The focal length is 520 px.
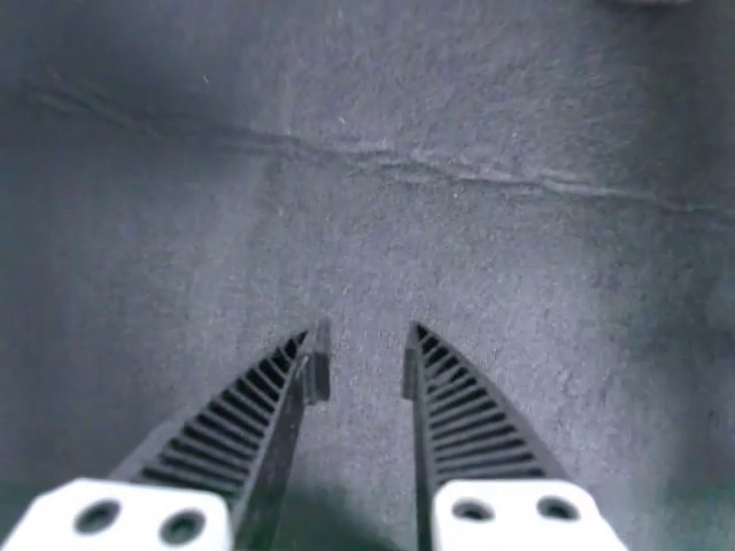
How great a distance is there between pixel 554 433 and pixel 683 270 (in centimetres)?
8.8

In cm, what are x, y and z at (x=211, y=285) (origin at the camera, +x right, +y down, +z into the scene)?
(-6.8, 0.4, 22.7)

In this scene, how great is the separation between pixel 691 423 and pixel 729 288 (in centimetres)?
6.0

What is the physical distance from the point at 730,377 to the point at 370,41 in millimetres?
208

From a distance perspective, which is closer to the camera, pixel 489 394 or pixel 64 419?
pixel 489 394

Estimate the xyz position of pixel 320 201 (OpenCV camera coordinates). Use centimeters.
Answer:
(-2.0, -3.2, 22.1)

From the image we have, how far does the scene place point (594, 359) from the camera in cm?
22.3

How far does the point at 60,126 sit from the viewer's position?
0.730 feet

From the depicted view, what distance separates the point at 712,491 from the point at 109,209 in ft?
0.953

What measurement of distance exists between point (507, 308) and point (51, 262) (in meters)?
0.199

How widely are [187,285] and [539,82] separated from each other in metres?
0.171

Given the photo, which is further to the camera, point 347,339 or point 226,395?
point 347,339

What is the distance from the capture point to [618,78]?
0.212m

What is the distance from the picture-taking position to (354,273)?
224 mm

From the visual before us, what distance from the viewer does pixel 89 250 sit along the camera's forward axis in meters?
0.227

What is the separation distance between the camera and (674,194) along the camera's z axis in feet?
0.705

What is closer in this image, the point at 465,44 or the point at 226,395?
the point at 226,395

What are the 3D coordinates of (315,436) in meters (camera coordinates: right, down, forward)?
(-0.023, 0.072, 0.231)

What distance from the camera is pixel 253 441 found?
9.2cm

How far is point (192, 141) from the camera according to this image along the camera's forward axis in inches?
8.71

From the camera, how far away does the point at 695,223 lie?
8.49 inches
